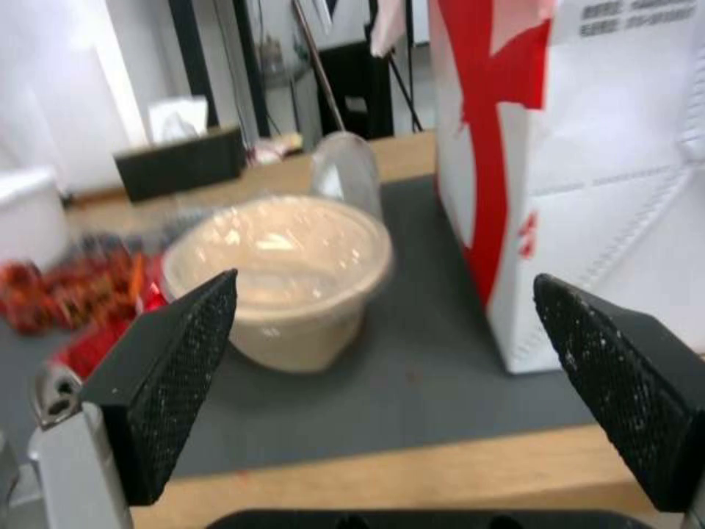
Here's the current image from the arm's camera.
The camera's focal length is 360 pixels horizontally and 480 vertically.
The range from the camera to pixel x=338, y=244 is 31.8 cm.
Of the pair pixel x=418, y=403 and pixel x=173, y=319, the one farther out is pixel x=418, y=403.
Going straight from pixel x=313, y=95 to pixel x=338, y=244 covers 227.2 cm.
The estimated depth of pixel x=275, y=142 from the camera is 134.6 cm.
